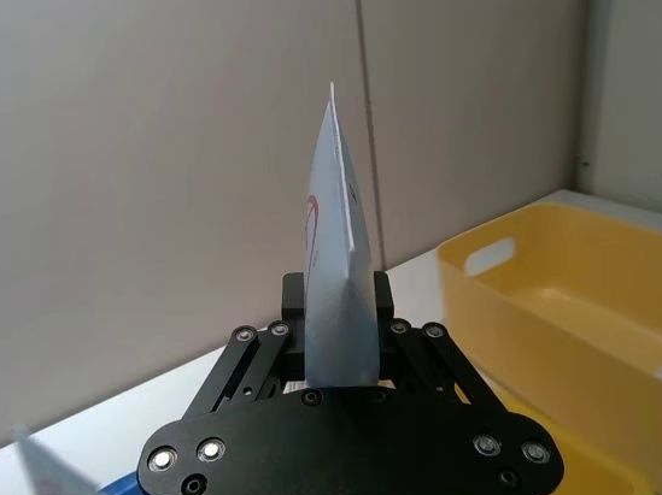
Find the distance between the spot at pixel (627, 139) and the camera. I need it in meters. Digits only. 0.814
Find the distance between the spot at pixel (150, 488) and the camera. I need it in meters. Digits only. 0.106
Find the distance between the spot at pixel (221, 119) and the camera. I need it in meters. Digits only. 0.506
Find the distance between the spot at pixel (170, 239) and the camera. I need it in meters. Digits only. 0.513
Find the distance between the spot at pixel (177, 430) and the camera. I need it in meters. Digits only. 0.120
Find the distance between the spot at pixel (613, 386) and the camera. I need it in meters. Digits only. 0.365
